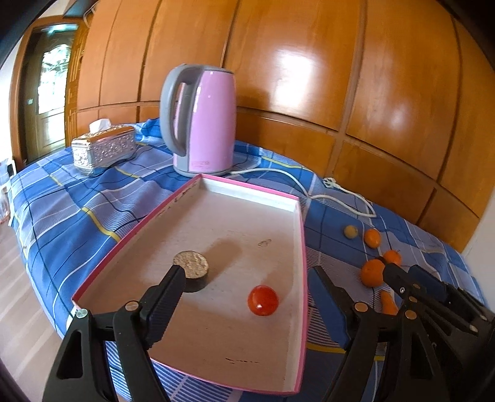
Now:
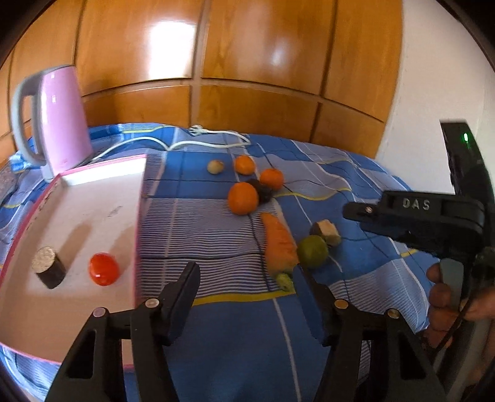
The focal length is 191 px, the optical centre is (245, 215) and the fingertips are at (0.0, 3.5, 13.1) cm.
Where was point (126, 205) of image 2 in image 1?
[278, 242]
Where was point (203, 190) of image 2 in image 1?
[339, 251]
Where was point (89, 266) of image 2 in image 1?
[250, 294]
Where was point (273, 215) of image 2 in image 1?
[390, 294]
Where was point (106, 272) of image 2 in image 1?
[269, 306]
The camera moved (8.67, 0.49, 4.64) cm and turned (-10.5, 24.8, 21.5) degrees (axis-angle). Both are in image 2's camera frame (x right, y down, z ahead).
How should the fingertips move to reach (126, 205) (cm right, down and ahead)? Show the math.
Match in image 1: (278, 242)
Lens distortion: too large to triangulate
Depth by eye: about 20.8 cm
Right of the camera: about -15.2 cm
Down from the camera: about -1.2 cm
Offset = (right, down, depth) - fingertips = (-15.2, -1.2, 20.8) - (0.0, 3.5, 13.1) = (-15.2, -4.7, 7.7) cm
Between the fingers? no
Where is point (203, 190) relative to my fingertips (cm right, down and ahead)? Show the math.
Match in image 1: (339, 251)
Lens distortion: too large to triangulate
Depth by eye: about 26.8 cm
Right of the camera: about -6.1 cm
Down from the camera: about -3.5 cm
Offset = (right, down, depth) - fingertips = (-6.1, -3.5, 26.8) - (0.0, 3.5, 13.1) = (-6.1, -7.0, 13.7) cm
Between the fingers? no
